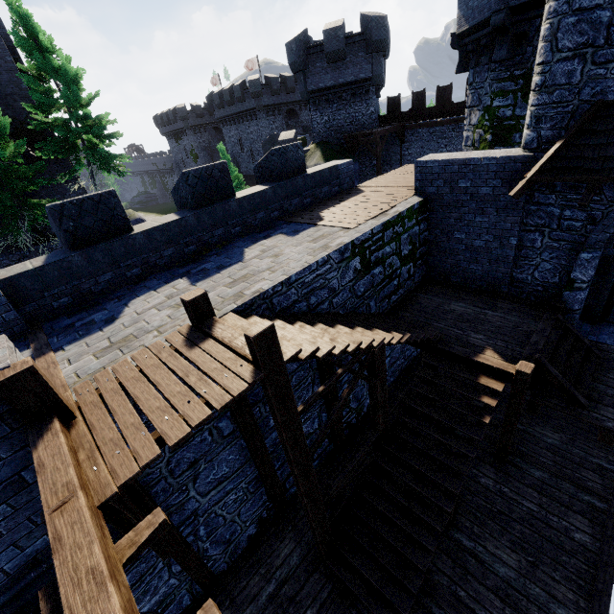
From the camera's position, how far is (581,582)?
605cm

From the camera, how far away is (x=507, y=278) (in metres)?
8.98

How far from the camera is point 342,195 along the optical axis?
37.0ft

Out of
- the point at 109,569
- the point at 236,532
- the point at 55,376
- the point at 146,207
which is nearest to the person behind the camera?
the point at 109,569

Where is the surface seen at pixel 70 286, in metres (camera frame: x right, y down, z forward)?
(-5.04, -0.44, 6.54)

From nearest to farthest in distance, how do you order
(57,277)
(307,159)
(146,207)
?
(57,277)
(307,159)
(146,207)

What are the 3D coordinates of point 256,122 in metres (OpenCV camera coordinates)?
(-6.49, -23.80, 39.56)

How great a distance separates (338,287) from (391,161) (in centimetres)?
2220

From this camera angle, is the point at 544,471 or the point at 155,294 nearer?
the point at 155,294

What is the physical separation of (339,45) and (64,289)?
77.1 ft

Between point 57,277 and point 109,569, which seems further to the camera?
point 57,277

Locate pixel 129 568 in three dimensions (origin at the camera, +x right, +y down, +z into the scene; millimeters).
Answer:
(-3095, 4547, 5340)

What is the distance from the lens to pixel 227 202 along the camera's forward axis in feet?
28.1

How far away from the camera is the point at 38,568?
12.4ft

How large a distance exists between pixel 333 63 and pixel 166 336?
2486 cm

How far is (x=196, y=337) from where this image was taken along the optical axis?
14.9ft

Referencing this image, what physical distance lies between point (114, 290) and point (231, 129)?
4456 cm

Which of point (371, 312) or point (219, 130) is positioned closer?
point (371, 312)

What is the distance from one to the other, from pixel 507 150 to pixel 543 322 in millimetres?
4637

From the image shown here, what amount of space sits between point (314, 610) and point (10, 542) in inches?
228

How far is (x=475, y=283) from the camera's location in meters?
9.72

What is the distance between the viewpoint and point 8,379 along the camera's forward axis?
3.00 metres

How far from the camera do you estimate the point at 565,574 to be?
244 inches
